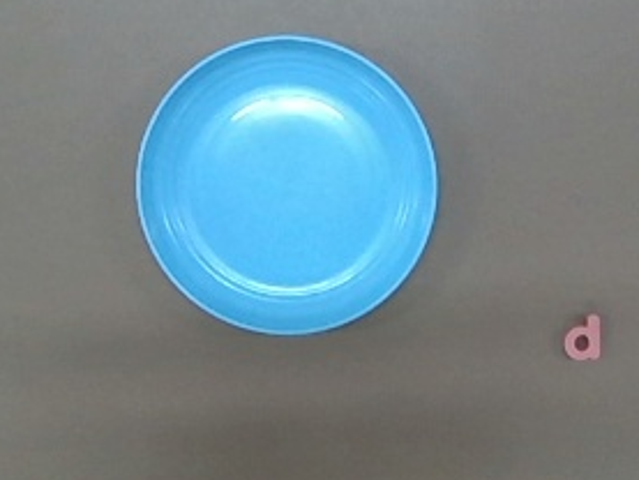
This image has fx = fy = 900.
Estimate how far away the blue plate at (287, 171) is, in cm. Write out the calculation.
Real size ≈ 19.8 cm
Edges: (181, 79), (393, 291)
Size in pixels = √((393 - 181)² + (291 - 79)²) = 300 px
Distance = focal length × real size / size in pixels = 900 × 19.8 / 300 = 59.4 cm
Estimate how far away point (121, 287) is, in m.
0.622
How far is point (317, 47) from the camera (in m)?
0.583
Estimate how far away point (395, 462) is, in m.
0.640
